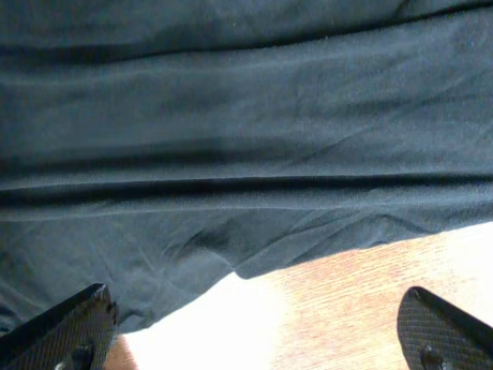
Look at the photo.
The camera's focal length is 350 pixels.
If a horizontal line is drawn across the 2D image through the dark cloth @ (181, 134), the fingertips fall below it.
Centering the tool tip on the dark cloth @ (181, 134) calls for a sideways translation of 5.3 centimeters to the left.
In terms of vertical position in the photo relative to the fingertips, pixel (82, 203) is further up.
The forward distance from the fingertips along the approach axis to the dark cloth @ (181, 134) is 16.0 centimeters.
